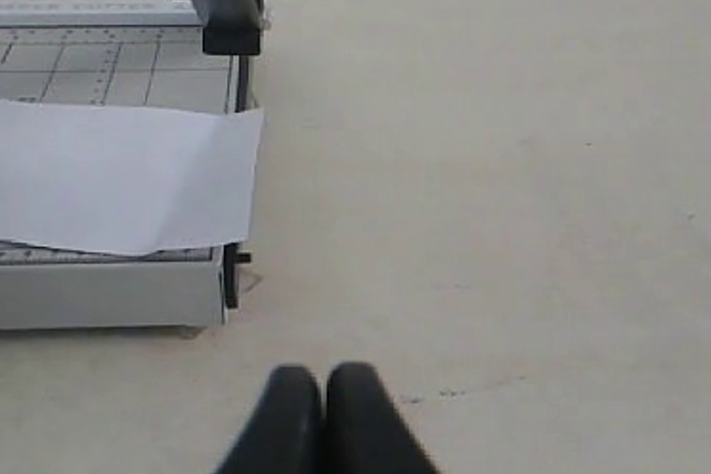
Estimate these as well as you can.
### is the paper at pixel (106, 180) left of the jaws
Write 1 for yes and 0 for no.
1

### Depth reading at the paper at pixel (106, 180), in cm? Leave out the unit.
40.2

